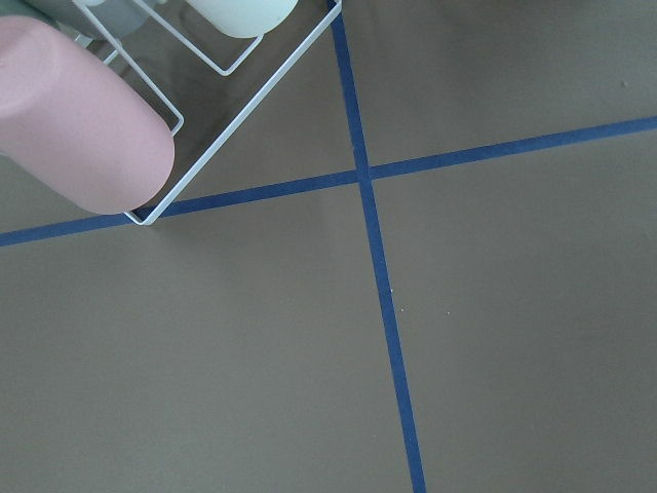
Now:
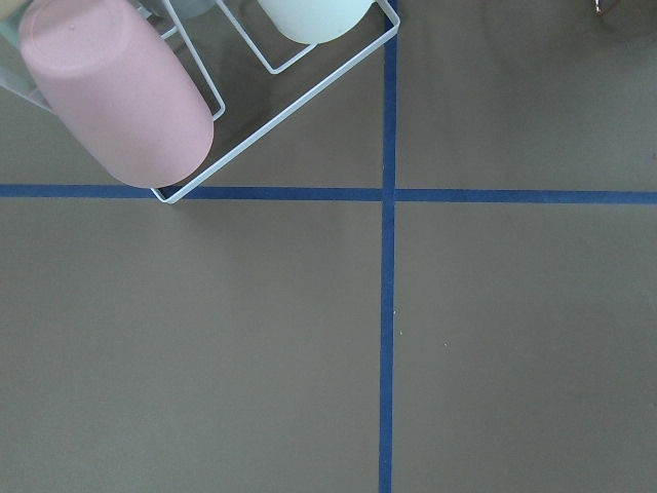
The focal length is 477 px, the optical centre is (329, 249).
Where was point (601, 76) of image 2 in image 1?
[554, 14]
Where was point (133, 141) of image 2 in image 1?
[91, 168]
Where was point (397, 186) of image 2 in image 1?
[371, 164]
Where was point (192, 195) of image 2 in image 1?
[168, 212]
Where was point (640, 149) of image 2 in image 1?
[607, 80]
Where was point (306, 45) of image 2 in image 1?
[253, 39]
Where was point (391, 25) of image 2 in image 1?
[334, 3]
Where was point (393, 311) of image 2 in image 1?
[390, 290]
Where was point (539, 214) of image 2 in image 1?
[518, 164]
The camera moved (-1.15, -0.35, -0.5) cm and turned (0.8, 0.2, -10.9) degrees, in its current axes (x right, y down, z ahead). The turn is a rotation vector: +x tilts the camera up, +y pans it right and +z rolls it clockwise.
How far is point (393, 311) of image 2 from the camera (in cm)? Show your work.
In image 1: (390, 290)
Lens distortion: small
Without the rotation = (390, 290) rotated by (-0.8, -0.2, 10.9) degrees = (379, 307)
Shift in x = 379 − 393 = -14 px
Pixels from centre = 379 − 329 = 50 px
Depth = (focal length × move right − pixels from centre × move ahead) / shift = (477 × (-1.15) − 50 × (-0.5)) / (-14) = (-548.55 − (-25)) / (-14) = -523.55 / (-14) = 37.4 cm
